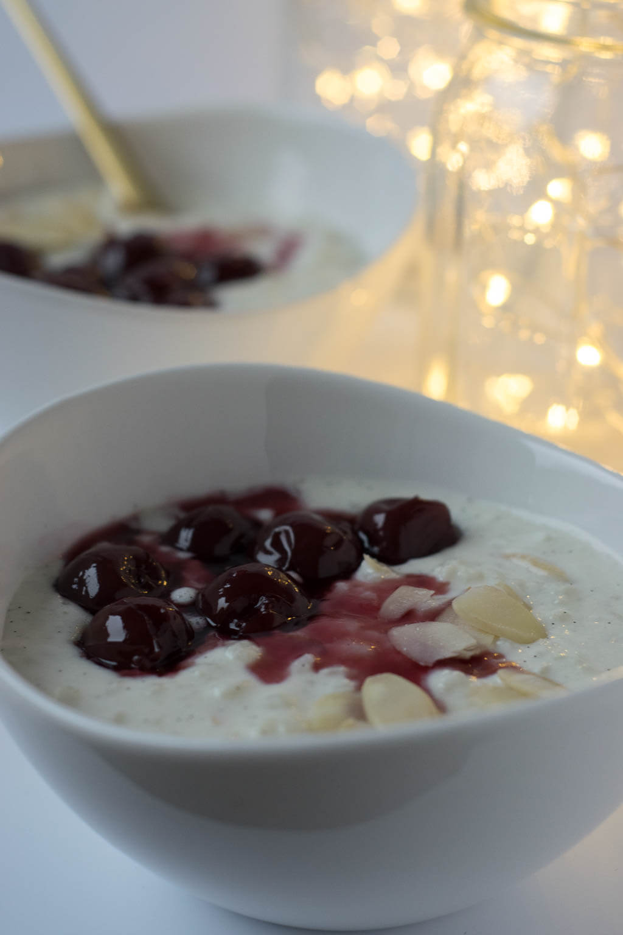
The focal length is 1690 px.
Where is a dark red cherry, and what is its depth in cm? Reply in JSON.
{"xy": [136, 635], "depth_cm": 27.7}
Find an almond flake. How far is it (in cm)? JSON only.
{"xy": [499, 613], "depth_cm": 28.5}
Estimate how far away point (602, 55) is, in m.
0.378
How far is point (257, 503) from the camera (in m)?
0.339
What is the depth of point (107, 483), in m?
0.330
